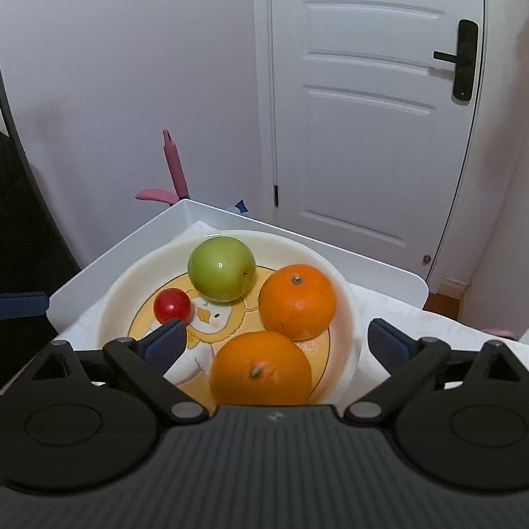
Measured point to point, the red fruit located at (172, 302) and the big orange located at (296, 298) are 0.095 meters apart.
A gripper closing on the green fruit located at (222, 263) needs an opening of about 0.053 meters.
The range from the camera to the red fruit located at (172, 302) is 0.223 meters.
